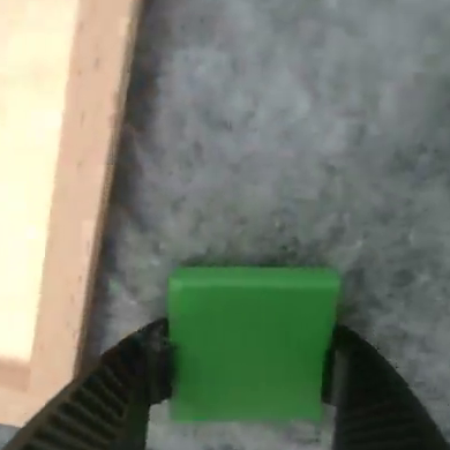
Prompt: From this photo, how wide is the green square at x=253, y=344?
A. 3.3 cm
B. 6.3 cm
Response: A. 3.3 cm

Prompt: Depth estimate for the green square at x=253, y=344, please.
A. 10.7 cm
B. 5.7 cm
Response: A. 10.7 cm

